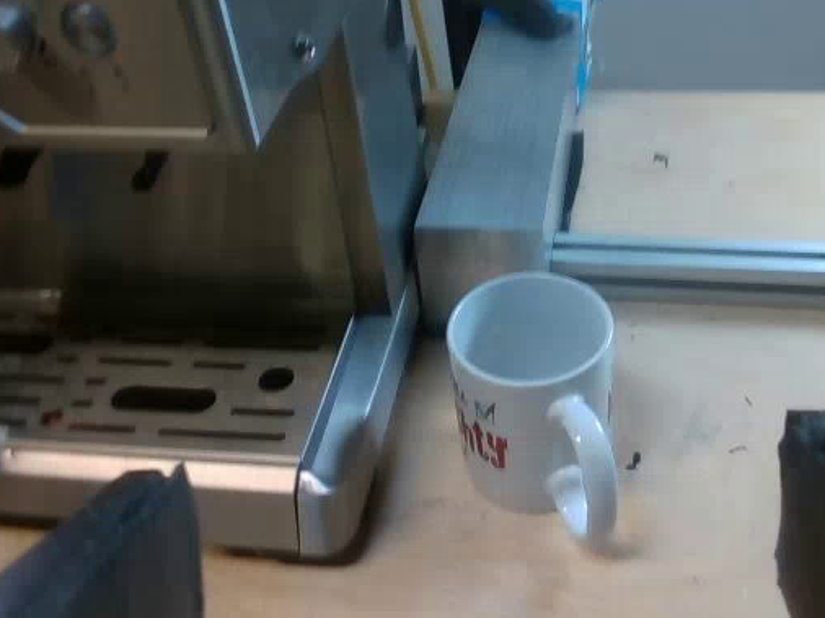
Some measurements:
Width across the white mug, please. Report lengths in centimeters. Answer: From the image, the width of the white mug is estimated at 7.5 cm.
Tell me how long the white mug is, end to end. Report lengths in centimeters. Answer: A ruler laid along the white mug would read about 12.2 cm.
